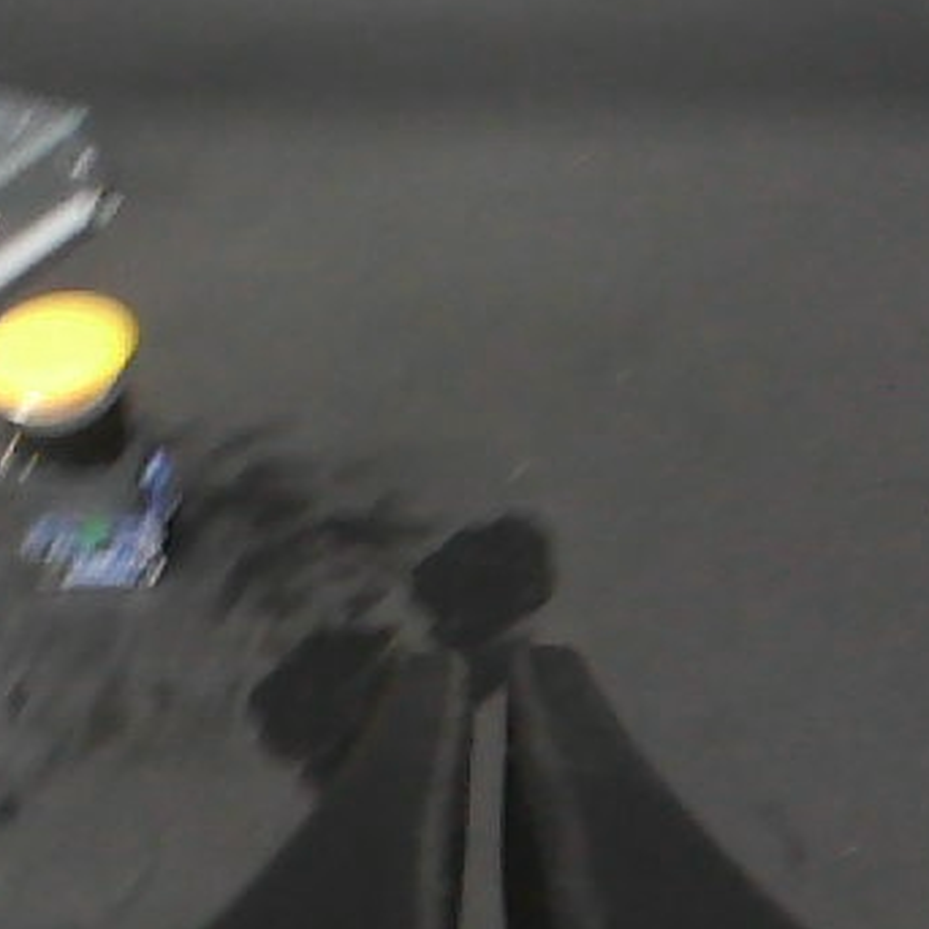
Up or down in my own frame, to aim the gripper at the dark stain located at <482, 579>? down
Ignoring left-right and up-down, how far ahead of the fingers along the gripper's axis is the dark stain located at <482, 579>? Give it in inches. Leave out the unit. 9.2
